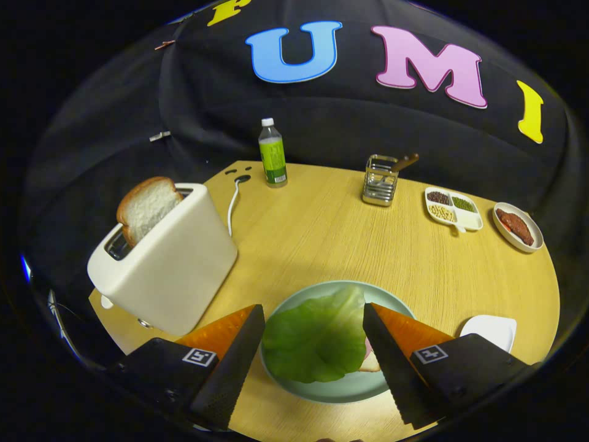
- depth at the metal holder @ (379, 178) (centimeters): 44.0
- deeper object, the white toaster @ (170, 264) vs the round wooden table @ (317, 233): round wooden table
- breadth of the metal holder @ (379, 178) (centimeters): 7.8
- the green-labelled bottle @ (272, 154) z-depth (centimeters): 47.8
